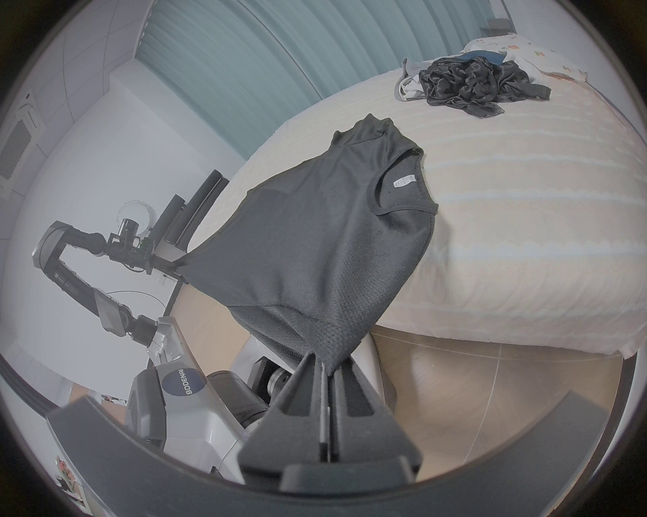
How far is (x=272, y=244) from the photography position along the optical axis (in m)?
0.329

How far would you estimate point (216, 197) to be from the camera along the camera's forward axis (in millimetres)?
2157

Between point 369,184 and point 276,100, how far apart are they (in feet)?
6.770

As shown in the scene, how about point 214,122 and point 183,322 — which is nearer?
point 183,322

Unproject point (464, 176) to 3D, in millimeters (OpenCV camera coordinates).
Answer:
(191, -111, 183)

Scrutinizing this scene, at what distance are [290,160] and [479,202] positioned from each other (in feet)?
1.967

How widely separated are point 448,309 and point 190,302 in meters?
2.219

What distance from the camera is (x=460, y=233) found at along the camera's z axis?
0.159 meters

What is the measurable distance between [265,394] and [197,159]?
112.08 inches

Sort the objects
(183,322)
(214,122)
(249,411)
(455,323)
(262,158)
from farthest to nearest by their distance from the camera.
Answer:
1. (214,122)
2. (183,322)
3. (262,158)
4. (249,411)
5. (455,323)

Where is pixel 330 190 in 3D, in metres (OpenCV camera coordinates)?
(0.012, -0.127, 0.311)

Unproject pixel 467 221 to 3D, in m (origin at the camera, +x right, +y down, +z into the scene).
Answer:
(0.162, -0.042, 0.159)

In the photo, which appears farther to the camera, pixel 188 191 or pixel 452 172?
pixel 188 191

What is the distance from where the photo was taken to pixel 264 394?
0.420m

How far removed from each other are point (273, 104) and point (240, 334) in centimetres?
222.2

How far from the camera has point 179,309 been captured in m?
1.740

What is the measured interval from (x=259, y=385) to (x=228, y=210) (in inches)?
26.98

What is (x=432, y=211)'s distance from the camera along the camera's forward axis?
0.174m

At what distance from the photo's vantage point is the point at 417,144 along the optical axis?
0.261 metres

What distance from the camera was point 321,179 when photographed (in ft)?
1.161

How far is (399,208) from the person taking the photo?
0.642ft

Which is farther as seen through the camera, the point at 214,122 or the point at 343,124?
the point at 214,122

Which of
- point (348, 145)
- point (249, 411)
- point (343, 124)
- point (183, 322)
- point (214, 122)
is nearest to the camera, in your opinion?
point (249, 411)
